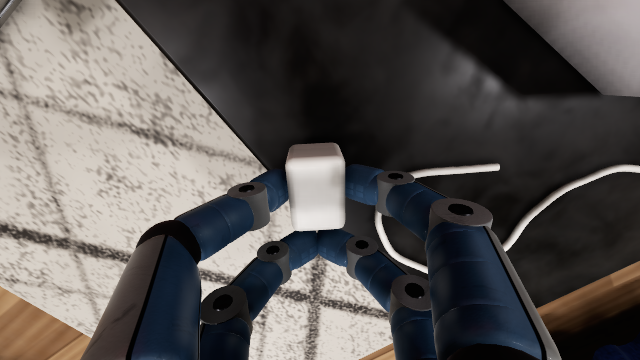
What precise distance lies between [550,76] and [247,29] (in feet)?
0.555

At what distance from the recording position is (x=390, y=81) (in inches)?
5.34

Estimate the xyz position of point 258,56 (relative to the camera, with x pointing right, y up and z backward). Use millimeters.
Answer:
(-32, 65, -128)

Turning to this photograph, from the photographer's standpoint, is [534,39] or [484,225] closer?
[484,225]

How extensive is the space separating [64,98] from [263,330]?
86.0 cm

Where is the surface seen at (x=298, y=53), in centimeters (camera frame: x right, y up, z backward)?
(-1.1, 6.7, -12.8)

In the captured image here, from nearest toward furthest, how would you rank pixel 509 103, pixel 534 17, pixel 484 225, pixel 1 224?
pixel 484 225, pixel 534 17, pixel 509 103, pixel 1 224

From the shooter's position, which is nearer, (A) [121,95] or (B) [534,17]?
(B) [534,17]

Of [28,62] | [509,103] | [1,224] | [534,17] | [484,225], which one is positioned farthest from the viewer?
[1,224]

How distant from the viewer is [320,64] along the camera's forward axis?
0.131 metres

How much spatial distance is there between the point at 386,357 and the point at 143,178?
1.046 m

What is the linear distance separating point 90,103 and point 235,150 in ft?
1.074

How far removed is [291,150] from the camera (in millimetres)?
123

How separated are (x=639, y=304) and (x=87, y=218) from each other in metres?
1.840

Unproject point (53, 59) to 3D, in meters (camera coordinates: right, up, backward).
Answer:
(-0.560, 0.253, -0.510)

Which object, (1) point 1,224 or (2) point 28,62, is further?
(1) point 1,224

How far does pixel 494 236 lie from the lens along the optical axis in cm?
6.6

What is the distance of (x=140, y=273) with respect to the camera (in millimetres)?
57

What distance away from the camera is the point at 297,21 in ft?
0.403

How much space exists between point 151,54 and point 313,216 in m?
0.600

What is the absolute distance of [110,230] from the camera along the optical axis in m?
0.674

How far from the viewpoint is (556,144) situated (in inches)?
6.06

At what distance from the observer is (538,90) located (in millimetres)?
141
